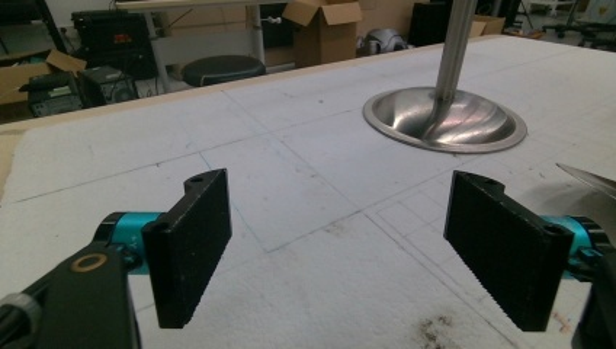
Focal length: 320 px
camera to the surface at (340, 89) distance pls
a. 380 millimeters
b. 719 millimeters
a. 380 millimeters
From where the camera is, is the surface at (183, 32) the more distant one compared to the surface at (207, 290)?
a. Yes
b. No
a. Yes
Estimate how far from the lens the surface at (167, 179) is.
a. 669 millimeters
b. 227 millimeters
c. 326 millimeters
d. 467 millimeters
b. 227 millimeters
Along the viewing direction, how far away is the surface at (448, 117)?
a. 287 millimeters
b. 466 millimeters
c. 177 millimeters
a. 287 millimeters
